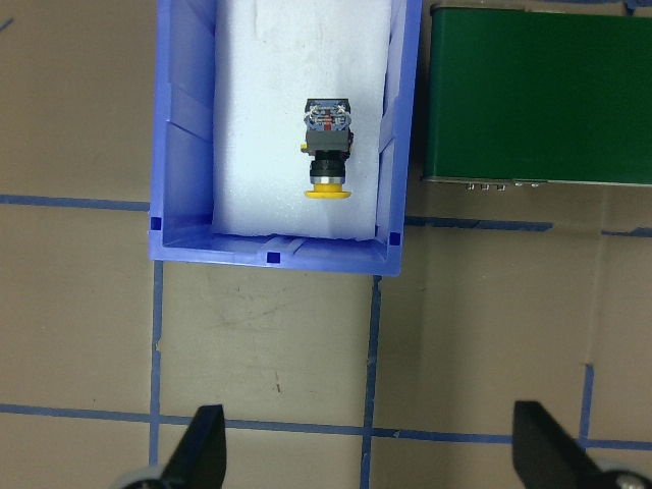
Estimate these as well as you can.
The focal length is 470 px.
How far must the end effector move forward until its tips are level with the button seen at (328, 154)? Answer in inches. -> ~9 in
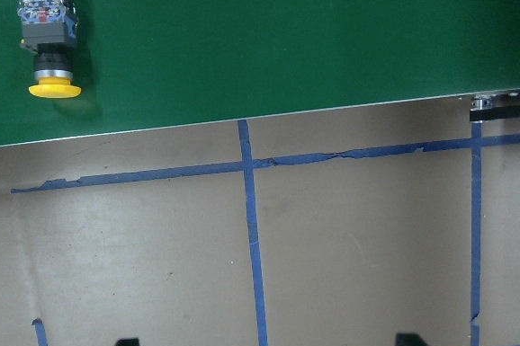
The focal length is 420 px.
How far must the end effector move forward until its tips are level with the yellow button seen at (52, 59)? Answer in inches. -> ~8 in
